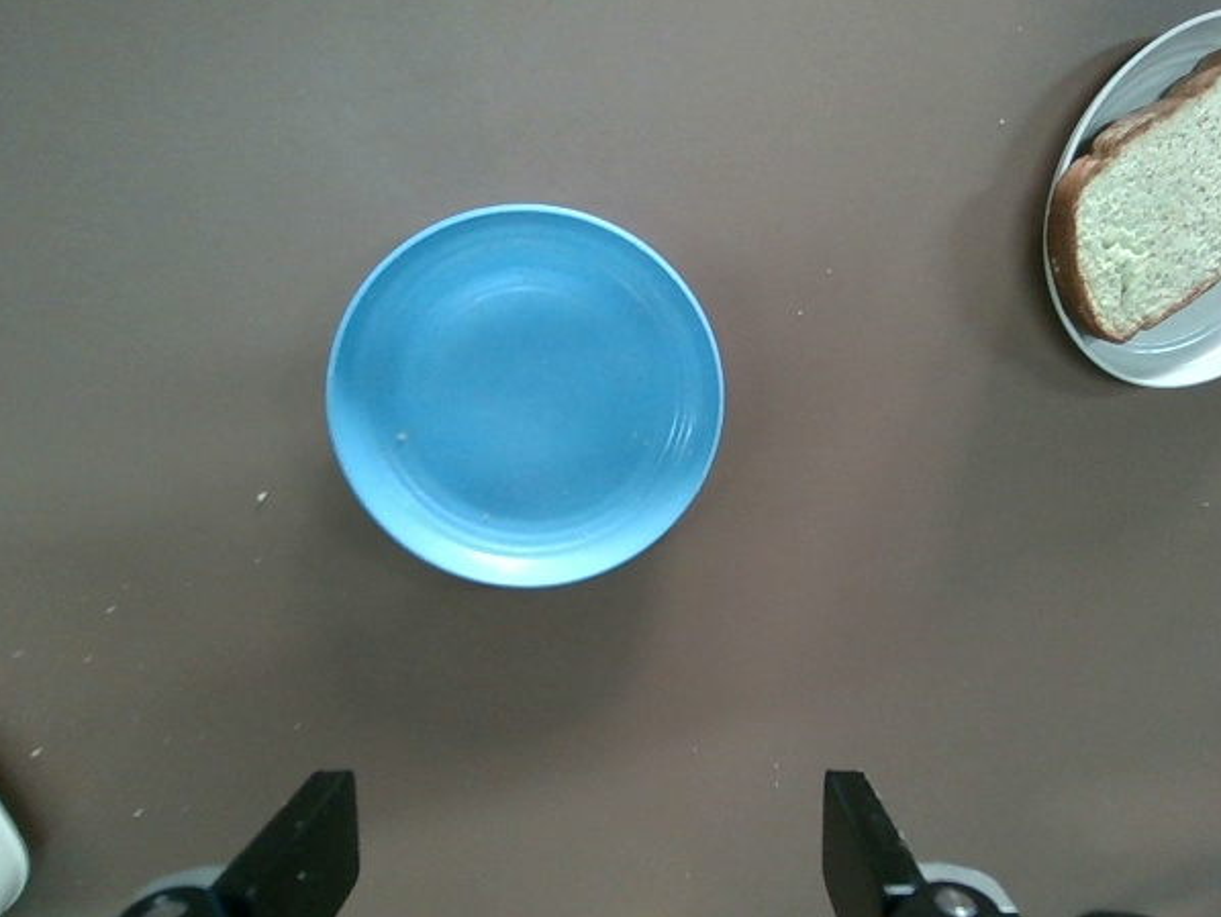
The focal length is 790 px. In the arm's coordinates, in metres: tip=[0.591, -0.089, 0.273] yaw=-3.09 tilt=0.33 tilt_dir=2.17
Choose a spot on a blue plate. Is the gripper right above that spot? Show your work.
Blue plate: pixel (525, 374)
Where the gripper would land: (531, 418)
Gap right in the picture ≈ -0.002 m
Gap up in the picture ≈ 0.023 m
Picture right, in the arm's axes = (cos(yaw), sin(yaw)) = (cos(-3.09), sin(-3.09)) = (-0.999, -0.052)
Picture up, in the arm's axes = (-sin(yaw), cos(yaw)) = (0.052, -0.999)
Move = gap right · picture right + gap up · picture up = -0.002 · (-0.999, -0.052) + 0.023 · (0.052, -0.999) = (0.003, -0.023) m
Target = tip + move = (0.591, -0.089) + (0.003, -0.023) = (0.594, -0.112) m
Length of the move = √(0.003² + (-0.023)²) = 0.023 m
Lined up (within 0.02 m)? 0.023 ≥ 0.02, so no
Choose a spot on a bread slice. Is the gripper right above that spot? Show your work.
Bread slice: pixel (1164, 207)
Where the gripper would land: (531, 418)
Gap right in the picture ≈ 0.340 m
Gap up in the picture ≈ 0.102 m
Picture right, in the arm's axes = (cos(yaw), sin(yaw)) = (cos(-3.09), sin(-3.09)) = (-0.999, -0.052)
Picture up, in the arm's axes = (-sin(yaw), cos(yaw)) = (0.052, -0.999)
Move = gap right · picture right + gap up · picture up = 0.340 · (-0.999, -0.052) + 0.102 · (0.052, -0.999) = (-0.334, -0.120) m
Target = tip + move = (0.591, -0.089) + (-0.334, -0.120) = (0.257, -0.209) m
Length of the move = √((-0.334)² + (-0.120)²) = 0.355 m
Lined up (within 0.02 m)? 0.355 ≥ 0.02, so no
